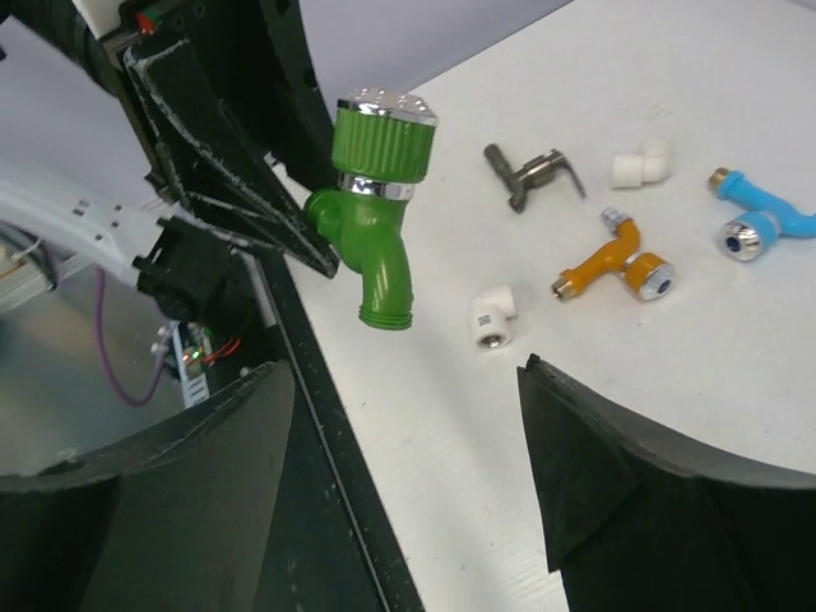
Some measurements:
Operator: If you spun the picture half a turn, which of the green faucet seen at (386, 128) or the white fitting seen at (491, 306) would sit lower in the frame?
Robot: the green faucet
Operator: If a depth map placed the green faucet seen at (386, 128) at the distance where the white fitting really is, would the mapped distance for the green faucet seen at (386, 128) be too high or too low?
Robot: too high
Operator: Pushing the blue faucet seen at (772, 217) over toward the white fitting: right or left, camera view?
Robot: left
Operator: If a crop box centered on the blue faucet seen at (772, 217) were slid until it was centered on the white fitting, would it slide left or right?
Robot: left
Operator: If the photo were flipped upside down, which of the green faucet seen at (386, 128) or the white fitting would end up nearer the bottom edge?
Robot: the green faucet
